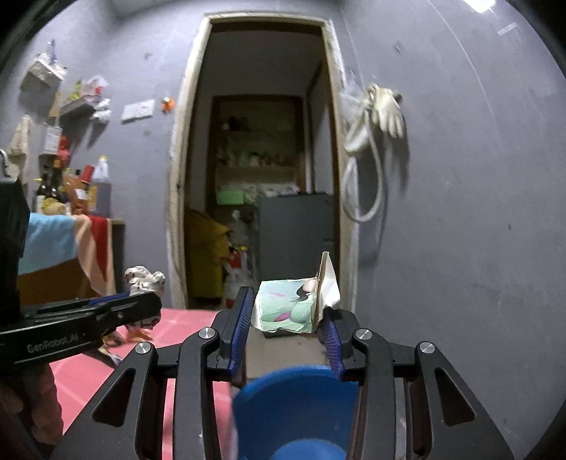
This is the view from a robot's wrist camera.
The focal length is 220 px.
Question: I want to know how far the open doorway at [262, 177] is from the camera. (Unit: centimeters)
Answer: 207

Question: The spot at pixel [148, 140] is how far from the camera (centimeters)?
Answer: 73

Question: What depth does the camera see the spot at pixel [260, 96] at (centimeters)?
Answer: 198

Question: Quick check: how far is the spot at pixel [197, 293] from the open doorway at [262, 177] (centimeters)?
Answer: 123

Question: Does the spot at pixel [282, 170] lie beyond 280 centimetres of the camera?
Answer: No.

Question: Tell me how far it is between the spot at pixel [224, 62] and the spot at pixel [260, 96]. (Unit: centimeters)
Answer: 63

